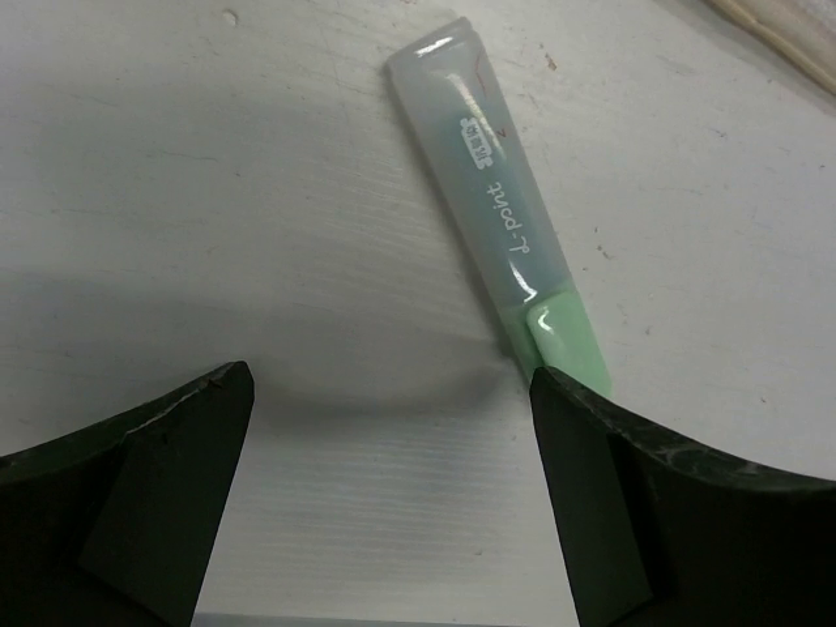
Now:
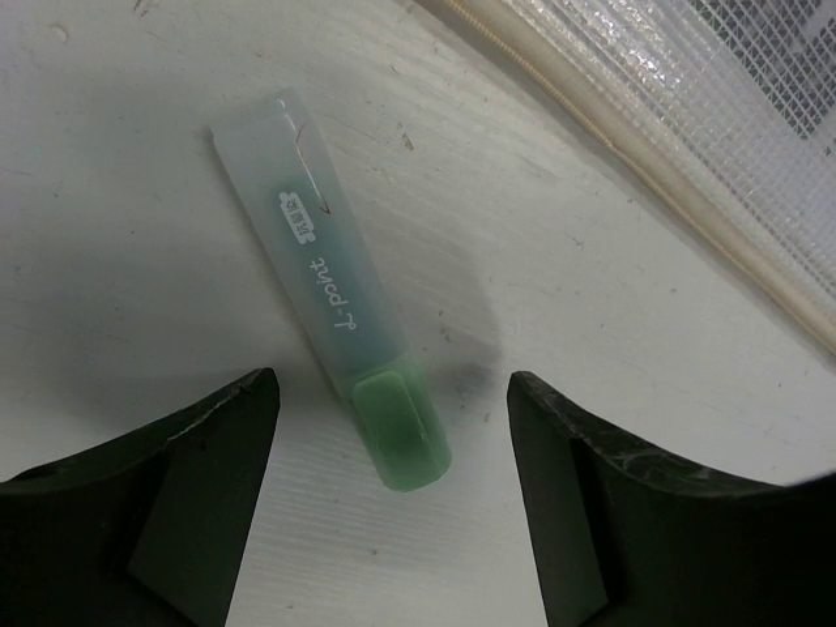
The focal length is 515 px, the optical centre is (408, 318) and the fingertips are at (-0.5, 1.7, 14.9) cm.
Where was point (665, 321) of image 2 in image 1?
[816, 202]
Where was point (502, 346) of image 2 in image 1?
[657, 255]
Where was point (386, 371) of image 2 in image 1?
[554, 293]
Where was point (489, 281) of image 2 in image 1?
[639, 189]
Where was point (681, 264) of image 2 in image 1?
[827, 137]
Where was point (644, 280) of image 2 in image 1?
[790, 161]
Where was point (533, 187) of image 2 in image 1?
[673, 85]
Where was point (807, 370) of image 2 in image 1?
out of view
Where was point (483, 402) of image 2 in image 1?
[644, 316]
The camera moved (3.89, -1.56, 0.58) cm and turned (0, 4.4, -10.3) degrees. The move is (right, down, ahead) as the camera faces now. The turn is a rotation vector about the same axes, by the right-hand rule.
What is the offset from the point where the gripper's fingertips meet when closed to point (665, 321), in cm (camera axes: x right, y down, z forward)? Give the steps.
Match in image 1: (816, 202)
Lens distortion: small
Without the rotation = (816, 202) rotated by (0, -4.4, 10.3) degrees = (768, 276)
Shift in x = 768 - 665 = 103 px
Pixels from centre = 768 - 408 = 360 px
Depth = (focal length * move right - pixels from centre * move ahead) / shift = (515 * 3.89 - 360 * 0.58) / 103 = (2003.35 - 208.8) / 103 = 1794.55 / 103 = 17.4 cm
Right of the camera = (x - centre x) * depth / focal length = (665 - 408) * 17.4 / 515 = 8.7 cm
Down from the camera = (y - centre y) * depth / focal length = (321 - 318) * 17.4 / 515 = 0.1 cm
Offset = (right, down, depth) - fingertips = (8.7, 0.1, 17.4) - (-0.5, 1.7, 14.9) = (9.2, -1.6, 2.5) cm
Between the fingers? no
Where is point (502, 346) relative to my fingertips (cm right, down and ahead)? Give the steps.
Match in image 1: (657, 255)
Lens distortion: small
Without the rotation = (657, 255) rotated by (0, -4.4, 10.3) degrees = (617, 298)
Shift in x = 617 - 502 = 115 px
Pixels from centre = 617 - 408 = 209 px
Depth = (focal length * move right - pixels from centre * move ahead) / shift = (515 * 3.89 - 209 * 0.58) / 115 = (2003.35 - 121.22) / 115 = 1882.13 / 115 = 16.4 cm
Right of the camera = (x - centre x) * depth / focal length = (502 - 408) * 16.4 / 515 = 3.0 cm
Down from the camera = (y - centre y) * depth / focal length = (346 - 318) * 16.4 / 515 = 0.9 cm
Offset = (right, down, depth) - fingertips = (3.0, 0.9, 16.4) - (-0.5, 1.7, 14.9) = (3.5, -0.8, 1.5) cm
Between the fingers? maybe
